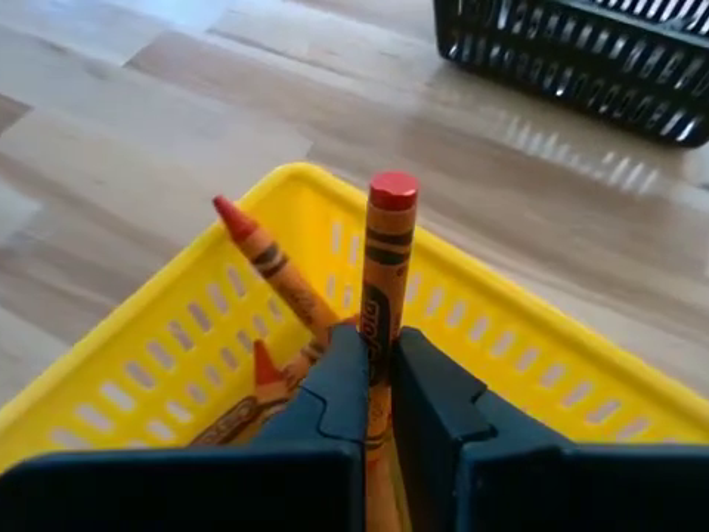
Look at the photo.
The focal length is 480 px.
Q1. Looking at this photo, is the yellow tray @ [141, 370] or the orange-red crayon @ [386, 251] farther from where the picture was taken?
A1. The yellow tray.

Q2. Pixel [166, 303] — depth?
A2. 4.6 in.

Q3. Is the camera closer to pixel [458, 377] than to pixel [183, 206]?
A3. Yes.

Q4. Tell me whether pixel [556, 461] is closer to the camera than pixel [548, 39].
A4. Yes.

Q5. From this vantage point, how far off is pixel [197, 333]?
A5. 5.1 in.

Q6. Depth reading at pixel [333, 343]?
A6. 3.7 in.

